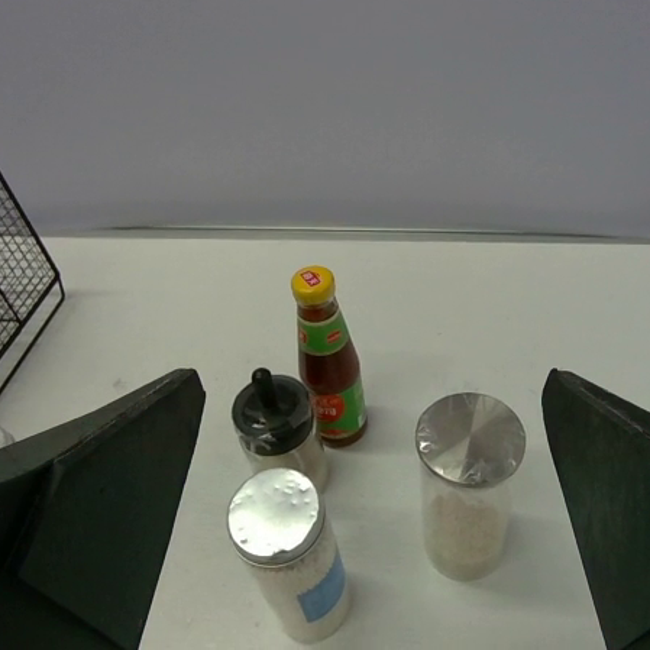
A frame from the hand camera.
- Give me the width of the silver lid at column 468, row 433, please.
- 6.6 cm
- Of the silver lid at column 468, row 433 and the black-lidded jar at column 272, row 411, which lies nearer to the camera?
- The silver lid
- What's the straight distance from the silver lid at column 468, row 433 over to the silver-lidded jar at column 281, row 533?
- 12.6 cm
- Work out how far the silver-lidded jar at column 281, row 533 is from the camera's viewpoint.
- 32.6 cm
